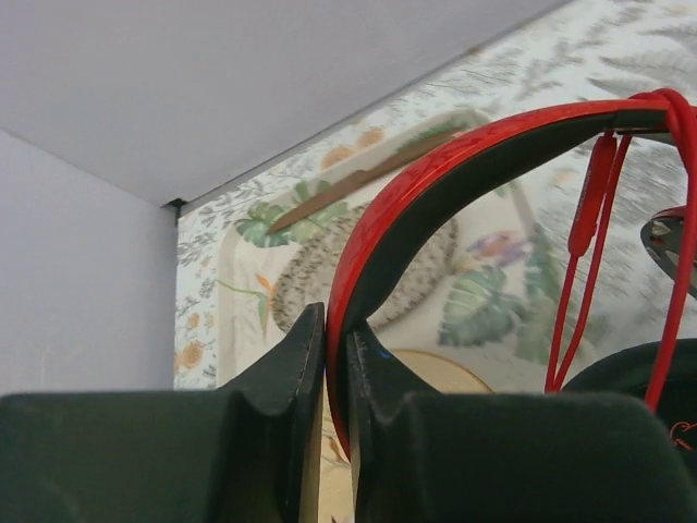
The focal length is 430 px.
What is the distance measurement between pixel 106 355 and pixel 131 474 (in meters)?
0.49

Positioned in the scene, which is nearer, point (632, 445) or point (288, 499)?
point (632, 445)

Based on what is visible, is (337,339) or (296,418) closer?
(296,418)

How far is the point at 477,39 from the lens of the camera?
0.41m

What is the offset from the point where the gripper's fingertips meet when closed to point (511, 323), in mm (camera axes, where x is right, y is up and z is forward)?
(121, -22, 147)

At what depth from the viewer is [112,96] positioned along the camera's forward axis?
42.2cm

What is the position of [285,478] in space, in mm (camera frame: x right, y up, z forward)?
(-8, -30, 60)

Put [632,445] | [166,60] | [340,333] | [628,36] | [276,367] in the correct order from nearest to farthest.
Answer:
[632,445] < [276,367] < [340,333] < [628,36] < [166,60]

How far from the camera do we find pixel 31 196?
0.44 m

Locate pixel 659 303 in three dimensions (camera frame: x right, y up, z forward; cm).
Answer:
(19.8, -2.4, 26.2)

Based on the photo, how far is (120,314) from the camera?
48.2 centimetres

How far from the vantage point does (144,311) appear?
0.51 m

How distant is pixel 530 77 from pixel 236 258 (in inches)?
13.02

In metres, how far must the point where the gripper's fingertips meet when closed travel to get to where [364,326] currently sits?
0.03

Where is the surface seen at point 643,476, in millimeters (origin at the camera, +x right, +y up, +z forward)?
(21, -15, 30)

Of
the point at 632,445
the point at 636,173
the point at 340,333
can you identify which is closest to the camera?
the point at 632,445

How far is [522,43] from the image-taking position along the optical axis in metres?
0.38

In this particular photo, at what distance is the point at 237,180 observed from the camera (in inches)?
20.98

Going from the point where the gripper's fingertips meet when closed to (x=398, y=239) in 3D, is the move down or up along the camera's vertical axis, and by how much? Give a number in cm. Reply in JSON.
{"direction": "up", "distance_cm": 2.5}

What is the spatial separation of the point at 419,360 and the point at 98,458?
276 mm

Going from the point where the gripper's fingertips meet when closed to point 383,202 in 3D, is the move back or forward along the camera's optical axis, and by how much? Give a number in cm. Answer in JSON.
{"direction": "back", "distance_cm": 2.9}

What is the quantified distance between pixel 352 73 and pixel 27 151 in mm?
355

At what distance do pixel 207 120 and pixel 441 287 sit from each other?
313 mm

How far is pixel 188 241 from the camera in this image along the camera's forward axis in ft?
1.74

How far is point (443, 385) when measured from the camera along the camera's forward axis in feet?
0.92

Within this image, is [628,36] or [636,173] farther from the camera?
[628,36]

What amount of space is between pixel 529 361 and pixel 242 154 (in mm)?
389
